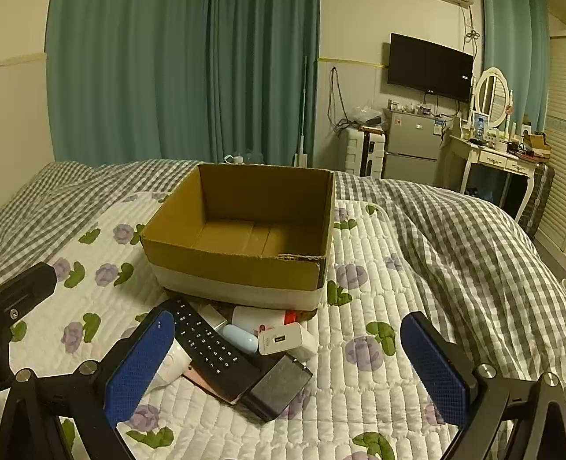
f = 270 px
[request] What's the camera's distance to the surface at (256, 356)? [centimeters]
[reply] Looks like 26.5 centimeters.
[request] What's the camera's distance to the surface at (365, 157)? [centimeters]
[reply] Looks like 175.5 centimeters.
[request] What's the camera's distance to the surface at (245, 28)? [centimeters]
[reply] Looks like 183.8 centimeters.
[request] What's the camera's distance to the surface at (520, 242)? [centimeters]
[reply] Looks like 29.2 centimeters.
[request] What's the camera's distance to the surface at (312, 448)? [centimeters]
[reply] Looks like 19.2 centimeters.
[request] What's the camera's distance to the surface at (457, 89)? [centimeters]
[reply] Looks like 165.7 centimeters.
